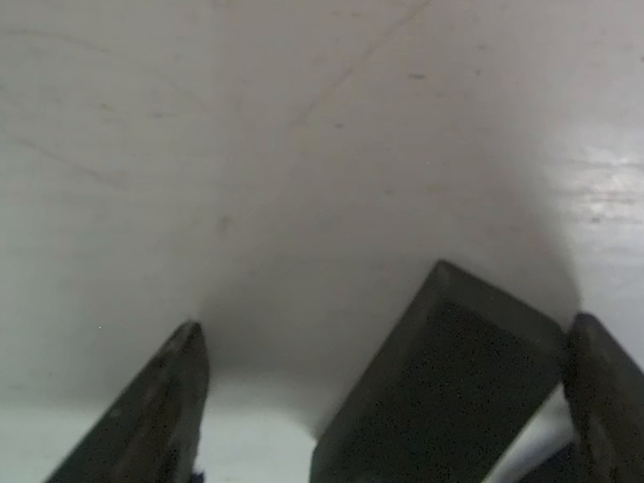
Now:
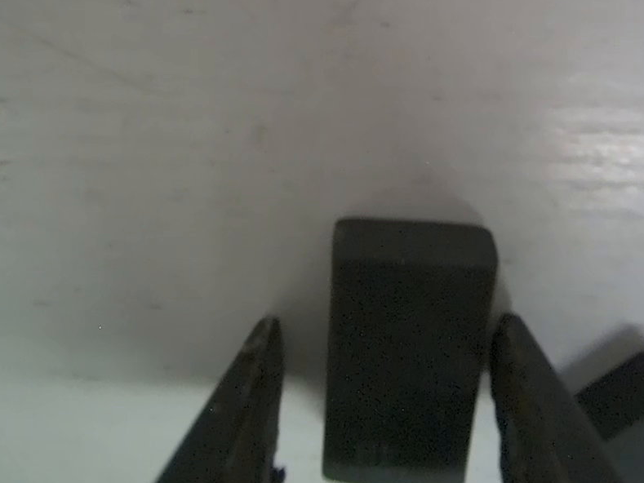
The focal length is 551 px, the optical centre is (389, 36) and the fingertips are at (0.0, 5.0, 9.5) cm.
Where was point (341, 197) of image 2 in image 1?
[299, 285]
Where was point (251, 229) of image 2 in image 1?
[216, 314]
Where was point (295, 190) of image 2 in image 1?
[257, 277]
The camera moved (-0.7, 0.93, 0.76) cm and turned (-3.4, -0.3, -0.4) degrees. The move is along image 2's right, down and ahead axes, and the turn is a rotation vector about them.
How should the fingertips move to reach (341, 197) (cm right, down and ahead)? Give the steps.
Same point in image 1: (299, 285)
Lens distortion: small, but non-square pixels can throw off triangulation
Depth ≈ 8.8 cm
Right of the camera ≈ -0.8 cm
Down from the camera ≈ 2.4 cm
From the fingertips = (right, down, depth) − fingertips = (-0.8, 2.4, 8.8) − (0.0, 5.0, 9.5) = (-0.8, -2.6, -0.7) cm
Is that point where the fingertips would close? no
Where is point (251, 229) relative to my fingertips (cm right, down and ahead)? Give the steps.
Same point in image 1: (216, 314)
Lens distortion: small, but non-square pixels can throw off triangulation
Depth ≈ 9.1 cm
Right of the camera ≈ -2.3 cm
Down from the camera ≈ 3.0 cm
From the fingertips = (right, down, depth) − fingertips = (-2.3, 3.0, 9.1) − (0.0, 5.0, 9.5) = (-2.3, -2.0, -0.4) cm
Is that point where the fingertips would close? no
